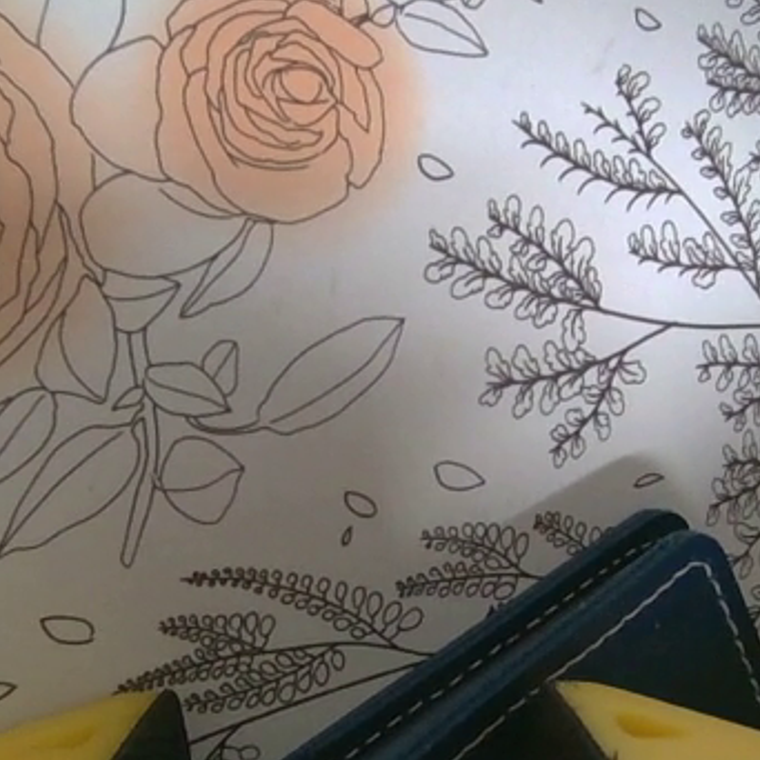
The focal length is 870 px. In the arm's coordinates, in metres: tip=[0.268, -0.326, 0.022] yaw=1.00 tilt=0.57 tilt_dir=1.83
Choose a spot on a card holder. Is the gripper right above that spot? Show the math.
Card holder: at (512, 716)
Spot straight below the gripper: (357, 722)
Offset right in the picture ≈ 0.015 m
Offset up in the picture ≈ 0.000 m
Picture right, in the arm's axes = (cos(yaw), sin(yaw)) = (cos(1.00), sin(1.00)) = (0.540, 0.841)
Picture up, in the arm's axes = (-sin(yaw), cos(yaw)) = (-0.841, 0.540)
Move = offset right × picture right + offset up × picture up = 0.015 × (0.540, 0.841) + 0.000 × (-0.841, 0.540) = (0.008, 0.013) m
Target = tip + move = (0.268, -0.326) + (0.008, 0.013) = (0.276, -0.313) m
Length of the move = √(0.008² + 0.013²) = 0.015 m
Lined up (within 0.02 m)? 0.015 < 0.02, so yes
